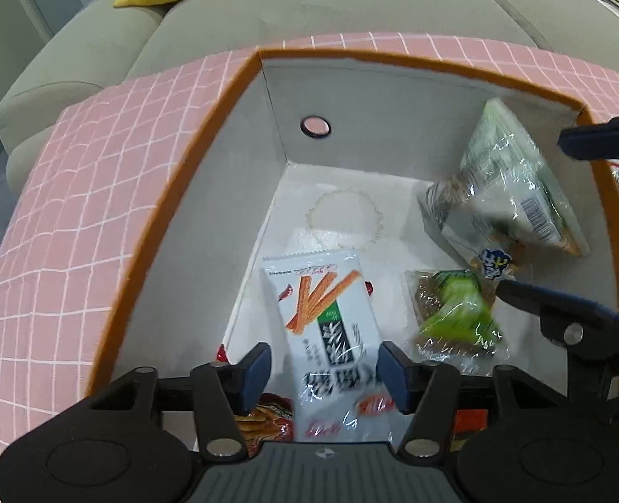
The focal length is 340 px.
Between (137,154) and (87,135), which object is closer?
(137,154)

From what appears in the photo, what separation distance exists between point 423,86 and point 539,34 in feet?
1.572

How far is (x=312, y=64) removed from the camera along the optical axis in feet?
0.607

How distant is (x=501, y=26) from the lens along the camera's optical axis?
39.2cm

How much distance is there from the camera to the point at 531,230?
6.00 inches

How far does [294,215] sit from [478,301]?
0.146m

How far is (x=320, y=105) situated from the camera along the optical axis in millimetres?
214

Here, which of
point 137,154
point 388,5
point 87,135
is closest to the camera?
point 137,154

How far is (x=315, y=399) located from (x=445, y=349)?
0.074 m

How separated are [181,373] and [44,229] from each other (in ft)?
0.926

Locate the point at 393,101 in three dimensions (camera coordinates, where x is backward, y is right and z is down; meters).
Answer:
(-0.195, 0.052, -0.096)

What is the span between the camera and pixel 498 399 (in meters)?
0.069

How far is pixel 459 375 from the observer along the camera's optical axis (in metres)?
0.088

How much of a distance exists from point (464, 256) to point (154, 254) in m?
0.178

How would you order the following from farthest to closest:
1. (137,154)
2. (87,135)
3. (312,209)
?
1. (87,135)
2. (137,154)
3. (312,209)

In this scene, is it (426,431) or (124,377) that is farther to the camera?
(124,377)

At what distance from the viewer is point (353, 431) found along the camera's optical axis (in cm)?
13.4

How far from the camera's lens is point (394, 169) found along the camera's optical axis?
9.87 inches

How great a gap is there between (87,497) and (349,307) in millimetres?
132

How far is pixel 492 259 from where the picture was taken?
179mm

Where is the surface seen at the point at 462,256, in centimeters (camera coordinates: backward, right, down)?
(-20.2, 9.8, 0.3)

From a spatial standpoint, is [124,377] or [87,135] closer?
[124,377]

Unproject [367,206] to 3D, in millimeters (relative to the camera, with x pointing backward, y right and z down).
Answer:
(-249, 43, -34)
